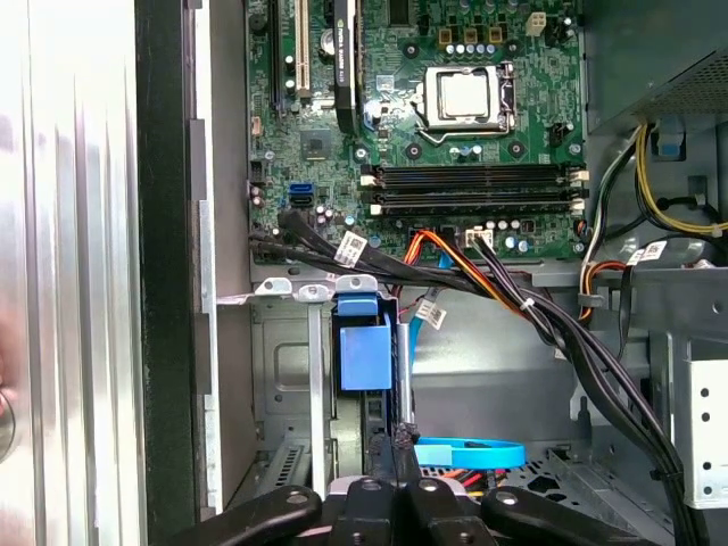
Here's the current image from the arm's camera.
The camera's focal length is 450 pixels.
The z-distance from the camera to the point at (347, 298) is 19 centimetres.
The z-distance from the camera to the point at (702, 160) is 34 centimetres.
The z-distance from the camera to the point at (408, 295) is 30 centimetres.
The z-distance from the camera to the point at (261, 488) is 26 centimetres.
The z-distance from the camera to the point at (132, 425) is 34 centimetres.
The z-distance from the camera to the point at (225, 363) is 27 centimetres.
